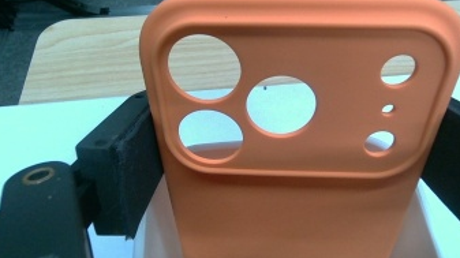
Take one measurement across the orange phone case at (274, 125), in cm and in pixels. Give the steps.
True size ≈ 7.4 cm
Opposite edges: (156, 125), (438, 125)
Apparent size = 438 − 156 = 282 px
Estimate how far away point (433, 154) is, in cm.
8.3
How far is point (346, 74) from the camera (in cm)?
7.0
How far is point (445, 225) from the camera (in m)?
0.191
